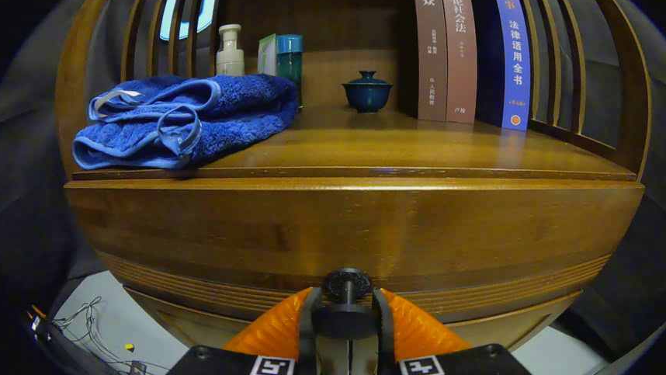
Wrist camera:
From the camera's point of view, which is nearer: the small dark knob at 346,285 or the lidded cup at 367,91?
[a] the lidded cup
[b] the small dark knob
b
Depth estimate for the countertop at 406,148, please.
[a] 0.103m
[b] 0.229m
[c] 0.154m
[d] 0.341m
c
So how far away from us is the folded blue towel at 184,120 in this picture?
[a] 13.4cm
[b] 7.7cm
a
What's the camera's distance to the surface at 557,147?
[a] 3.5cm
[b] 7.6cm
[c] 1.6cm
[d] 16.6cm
d
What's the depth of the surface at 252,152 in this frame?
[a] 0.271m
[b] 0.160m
b
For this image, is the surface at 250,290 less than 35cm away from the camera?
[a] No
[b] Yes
b
